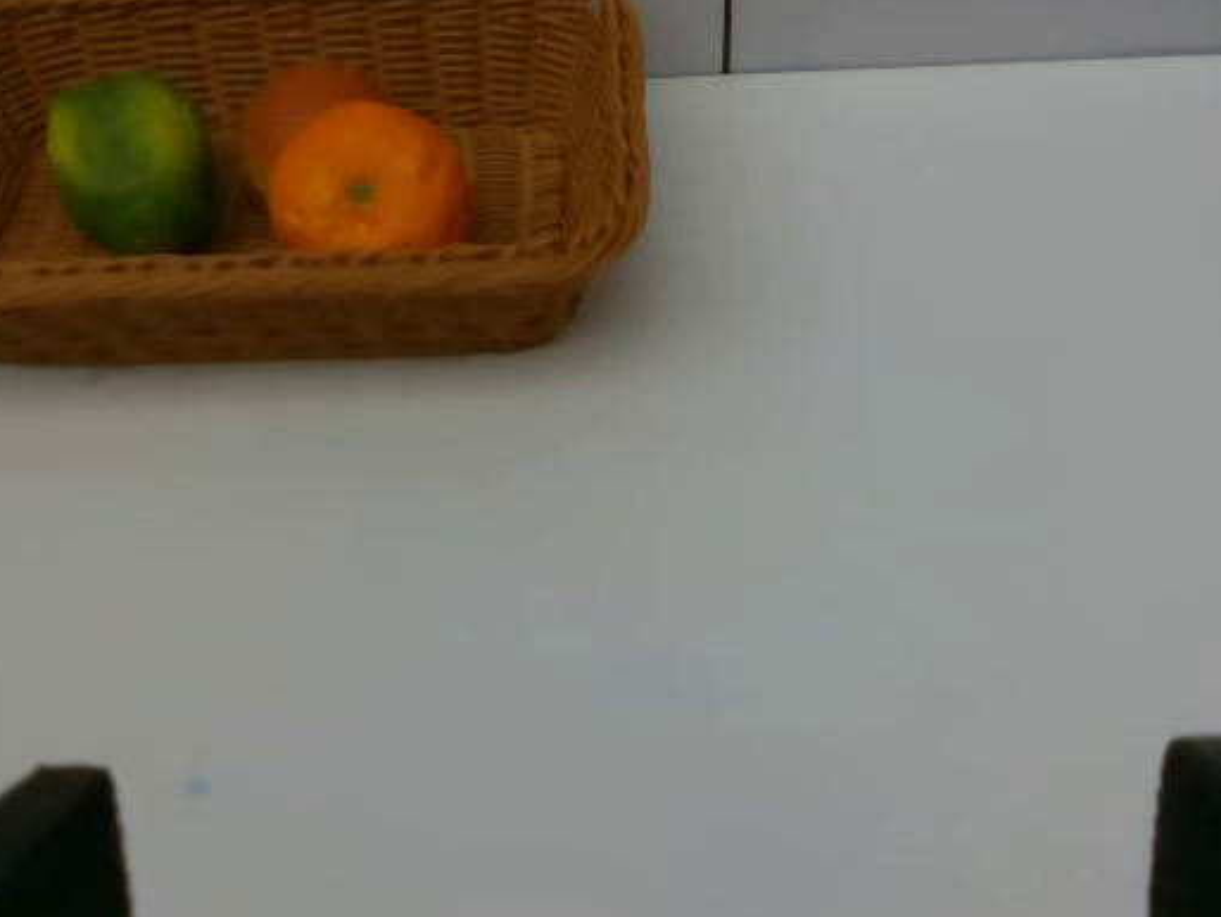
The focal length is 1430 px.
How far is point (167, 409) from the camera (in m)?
0.543
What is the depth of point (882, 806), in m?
0.412
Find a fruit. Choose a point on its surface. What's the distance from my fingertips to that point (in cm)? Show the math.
Where the fingertips would meet: at (644, 830), depth ≈ 12.0 cm
Fruit: at (129, 153), depth ≈ 53.9 cm
Forward = object depth - fingertip depth = 53.9 - 12.0 = 41.9 cm
Right of the fingertips ≈ -17.6 cm
Down from the fingertips ≈ -14.6 cm
Straight-line distance = √(forward² + right² + down²) = √(41.9² + (-17.6)² + (-14.6)²) = 47.7 cm
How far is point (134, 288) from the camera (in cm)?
48.3
